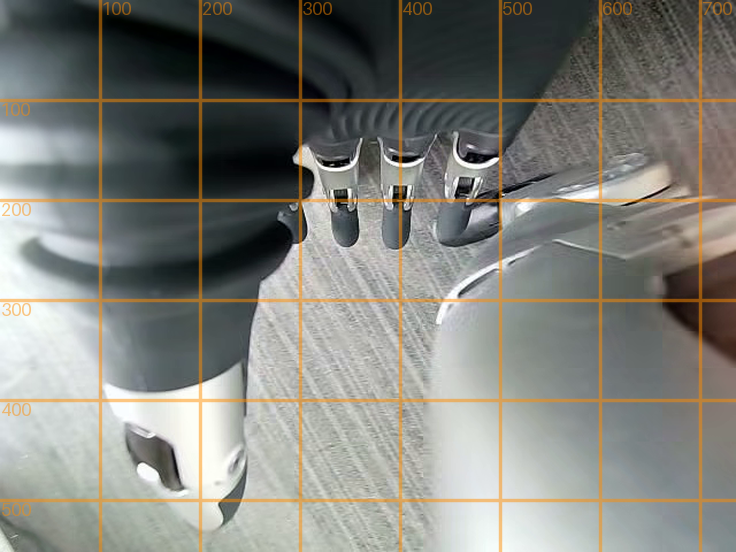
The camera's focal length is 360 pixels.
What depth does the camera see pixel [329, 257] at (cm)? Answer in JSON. {"answer_cm": 68.2}
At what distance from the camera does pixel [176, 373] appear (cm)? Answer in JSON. {"answer_cm": 6.2}
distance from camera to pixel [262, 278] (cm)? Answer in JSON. {"answer_cm": 7.0}
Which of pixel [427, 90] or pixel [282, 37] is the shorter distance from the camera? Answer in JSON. {"answer": "pixel [282, 37]"}
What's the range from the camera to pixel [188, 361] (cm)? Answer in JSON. {"answer_cm": 6.2}
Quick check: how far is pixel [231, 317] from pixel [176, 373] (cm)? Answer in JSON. {"answer_cm": 1.3}
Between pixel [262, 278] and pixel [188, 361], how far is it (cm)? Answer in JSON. {"answer_cm": 2.0}
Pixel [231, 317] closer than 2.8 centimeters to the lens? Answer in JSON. {"answer": false}
